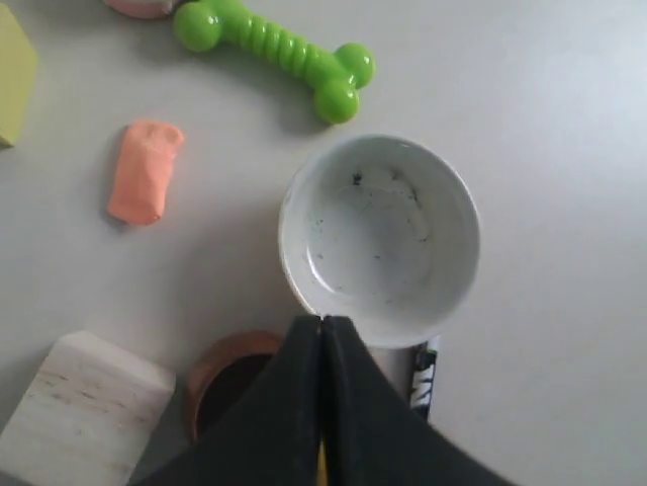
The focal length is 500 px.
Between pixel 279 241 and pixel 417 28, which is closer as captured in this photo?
pixel 279 241

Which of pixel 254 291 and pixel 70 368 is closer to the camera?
pixel 70 368

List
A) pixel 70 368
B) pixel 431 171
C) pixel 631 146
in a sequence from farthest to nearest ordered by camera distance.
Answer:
pixel 631 146 > pixel 431 171 > pixel 70 368

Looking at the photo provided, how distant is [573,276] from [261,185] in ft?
0.813

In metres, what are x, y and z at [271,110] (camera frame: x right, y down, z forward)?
(-0.035, -0.076, 0.347)

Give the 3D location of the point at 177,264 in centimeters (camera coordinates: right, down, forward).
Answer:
(-9.1, 2.8, 31.5)

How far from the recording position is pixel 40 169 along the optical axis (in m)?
0.305

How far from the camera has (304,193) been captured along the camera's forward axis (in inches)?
11.95

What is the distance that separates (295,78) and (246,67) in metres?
0.035

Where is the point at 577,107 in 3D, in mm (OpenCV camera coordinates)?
(209, -92, 411)

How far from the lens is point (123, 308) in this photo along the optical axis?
0.304 m

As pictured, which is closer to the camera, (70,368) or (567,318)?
(70,368)

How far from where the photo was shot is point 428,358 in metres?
0.330

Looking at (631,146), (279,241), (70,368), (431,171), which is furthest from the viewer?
(631,146)

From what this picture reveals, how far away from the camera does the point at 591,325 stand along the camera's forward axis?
38.2 centimetres

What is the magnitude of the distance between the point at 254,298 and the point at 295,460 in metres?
0.265

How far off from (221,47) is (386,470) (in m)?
0.331

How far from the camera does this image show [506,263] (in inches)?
14.66

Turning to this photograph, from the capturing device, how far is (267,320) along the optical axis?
0.324 meters

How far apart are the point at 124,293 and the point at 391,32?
26.6cm

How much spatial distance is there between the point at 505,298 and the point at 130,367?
259 millimetres

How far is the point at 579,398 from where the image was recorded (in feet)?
1.210

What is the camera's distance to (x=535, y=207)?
1.266 ft
